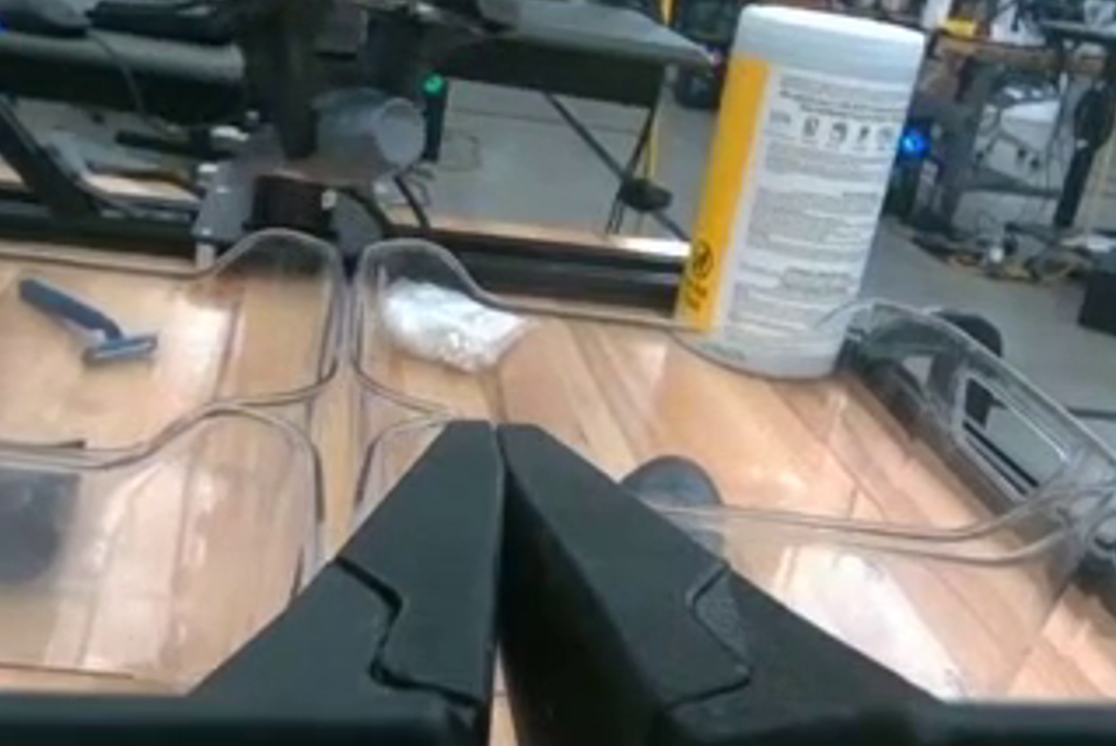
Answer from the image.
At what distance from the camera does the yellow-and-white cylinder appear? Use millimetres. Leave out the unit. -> 641
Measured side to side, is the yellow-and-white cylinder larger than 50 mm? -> Yes
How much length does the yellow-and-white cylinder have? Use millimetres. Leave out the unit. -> 214
